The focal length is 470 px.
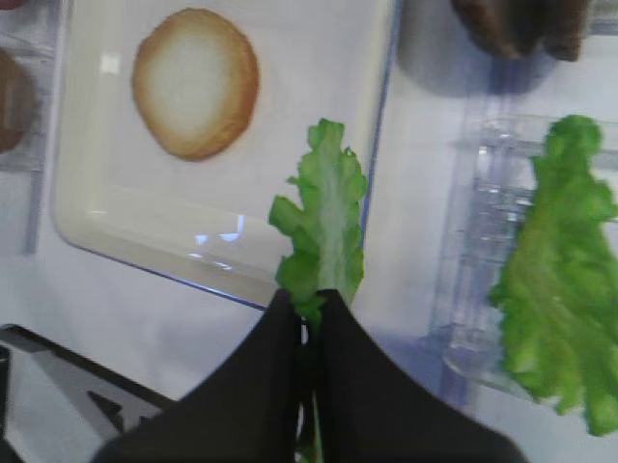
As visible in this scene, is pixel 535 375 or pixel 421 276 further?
pixel 421 276

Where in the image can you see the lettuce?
(324, 227)

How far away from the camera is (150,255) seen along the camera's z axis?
33.9cm

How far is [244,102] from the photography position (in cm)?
29.3

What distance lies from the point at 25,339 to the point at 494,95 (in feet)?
1.459

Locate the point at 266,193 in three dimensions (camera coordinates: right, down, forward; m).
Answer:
(-0.029, -0.015, 0.301)

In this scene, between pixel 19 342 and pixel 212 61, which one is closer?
pixel 212 61

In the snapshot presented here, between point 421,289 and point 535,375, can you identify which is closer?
point 535,375

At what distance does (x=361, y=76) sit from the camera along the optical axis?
0.271 meters

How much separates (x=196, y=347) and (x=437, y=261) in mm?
181

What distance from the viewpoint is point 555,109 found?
0.230 metres

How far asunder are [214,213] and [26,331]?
239 millimetres

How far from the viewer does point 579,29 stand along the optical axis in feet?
0.546

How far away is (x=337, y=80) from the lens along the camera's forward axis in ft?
0.911

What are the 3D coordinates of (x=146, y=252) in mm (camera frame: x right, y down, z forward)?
(-120, 26, 343)

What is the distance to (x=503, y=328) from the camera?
219mm

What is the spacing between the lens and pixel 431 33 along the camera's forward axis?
0.256 metres

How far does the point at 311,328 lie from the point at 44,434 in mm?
444
